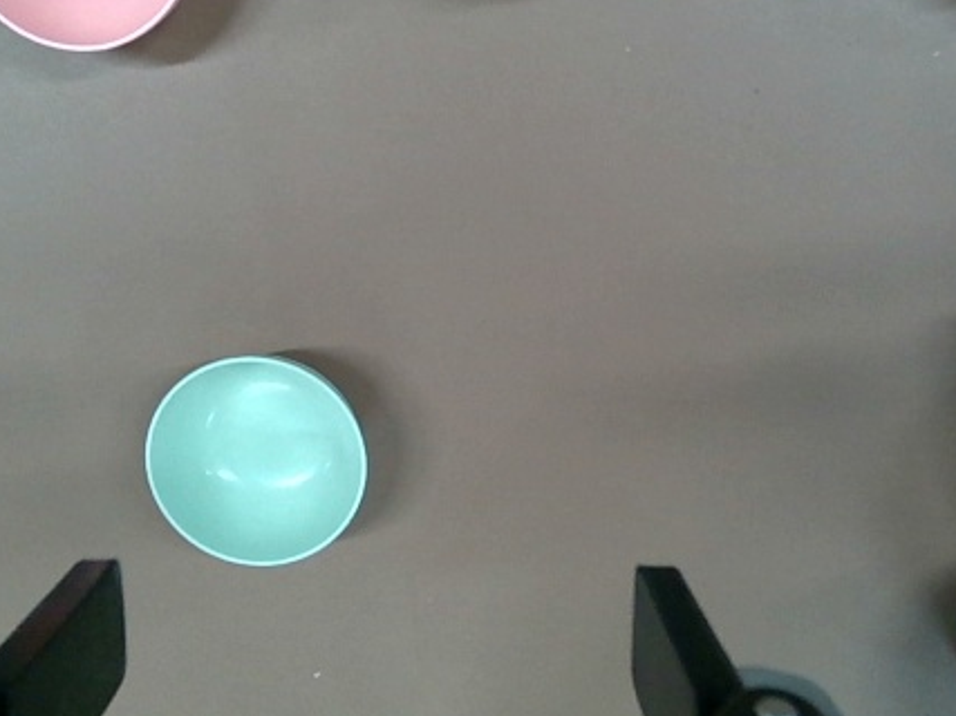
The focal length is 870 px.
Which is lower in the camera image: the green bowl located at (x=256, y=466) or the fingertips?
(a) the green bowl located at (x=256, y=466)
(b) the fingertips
b
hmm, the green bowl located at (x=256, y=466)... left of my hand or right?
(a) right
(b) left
b
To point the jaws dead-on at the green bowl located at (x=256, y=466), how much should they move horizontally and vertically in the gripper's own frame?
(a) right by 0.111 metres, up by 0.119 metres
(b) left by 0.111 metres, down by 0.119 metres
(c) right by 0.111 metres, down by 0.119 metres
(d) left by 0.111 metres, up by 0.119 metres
b
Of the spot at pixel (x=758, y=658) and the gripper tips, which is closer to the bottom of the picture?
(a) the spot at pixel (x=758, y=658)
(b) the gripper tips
a
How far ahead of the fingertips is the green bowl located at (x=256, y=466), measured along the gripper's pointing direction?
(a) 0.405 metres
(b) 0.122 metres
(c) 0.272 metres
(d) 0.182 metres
a
